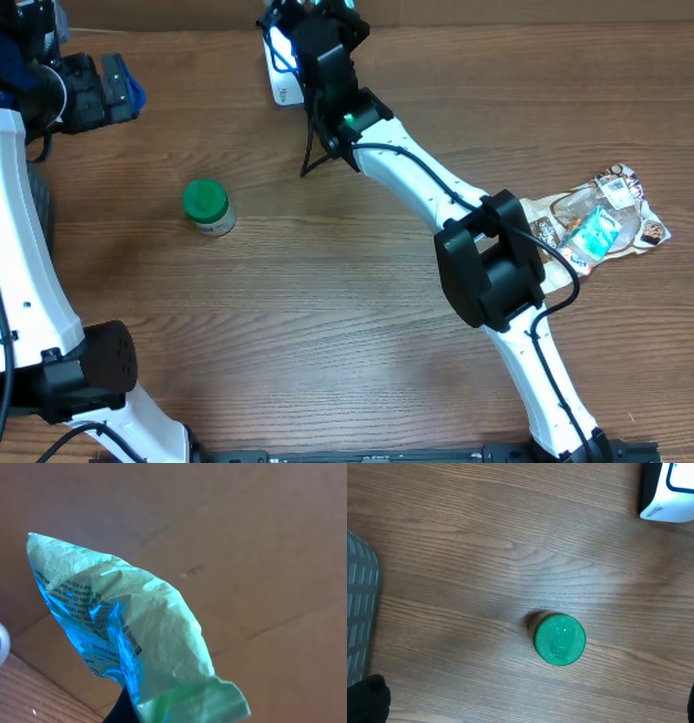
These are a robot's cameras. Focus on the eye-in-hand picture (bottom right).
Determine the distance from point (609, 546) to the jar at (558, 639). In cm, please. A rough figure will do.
Around 19 centimetres.

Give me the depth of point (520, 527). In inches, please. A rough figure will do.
It's about 16 inches away.

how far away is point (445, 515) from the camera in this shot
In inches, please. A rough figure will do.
About 16 inches.

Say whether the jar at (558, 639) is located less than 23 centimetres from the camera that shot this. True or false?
False.

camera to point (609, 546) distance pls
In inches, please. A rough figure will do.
Roughly 17 inches from the viewpoint.

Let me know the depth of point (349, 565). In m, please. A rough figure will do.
0.28 metres from the camera.

